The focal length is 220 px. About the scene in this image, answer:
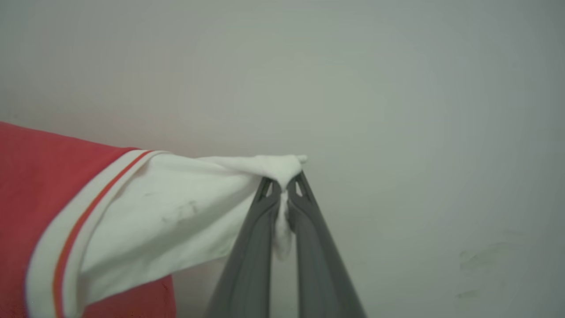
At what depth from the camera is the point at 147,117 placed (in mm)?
267

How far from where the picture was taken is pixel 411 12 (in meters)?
0.221

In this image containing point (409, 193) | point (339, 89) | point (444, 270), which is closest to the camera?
point (339, 89)

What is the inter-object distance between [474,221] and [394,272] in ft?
0.470

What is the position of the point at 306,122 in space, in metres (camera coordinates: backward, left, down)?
(-0.264, -0.032, -0.041)

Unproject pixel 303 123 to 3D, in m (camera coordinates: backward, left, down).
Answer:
(-0.264, -0.027, -0.041)

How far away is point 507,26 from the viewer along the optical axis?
0.220m

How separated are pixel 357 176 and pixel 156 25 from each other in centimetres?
29.9

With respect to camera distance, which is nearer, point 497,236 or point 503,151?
point 503,151

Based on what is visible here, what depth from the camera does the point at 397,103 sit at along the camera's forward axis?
252 mm

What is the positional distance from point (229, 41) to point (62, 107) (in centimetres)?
23.5

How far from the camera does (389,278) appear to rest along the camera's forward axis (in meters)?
0.349

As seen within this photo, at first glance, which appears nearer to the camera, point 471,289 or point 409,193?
point 409,193

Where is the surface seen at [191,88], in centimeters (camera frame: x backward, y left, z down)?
(-25.3, 10.6, -8.1)

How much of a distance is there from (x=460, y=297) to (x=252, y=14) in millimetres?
550

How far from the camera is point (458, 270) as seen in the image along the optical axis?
340mm

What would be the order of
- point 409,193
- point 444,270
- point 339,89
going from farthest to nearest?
1. point 444,270
2. point 409,193
3. point 339,89

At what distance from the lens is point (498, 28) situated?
22.1 centimetres

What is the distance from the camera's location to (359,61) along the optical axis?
23.8 cm

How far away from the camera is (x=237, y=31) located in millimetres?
232

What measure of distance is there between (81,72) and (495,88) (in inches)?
19.50

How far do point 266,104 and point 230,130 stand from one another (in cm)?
5.6

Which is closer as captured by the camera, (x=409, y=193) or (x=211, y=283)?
(x=409, y=193)
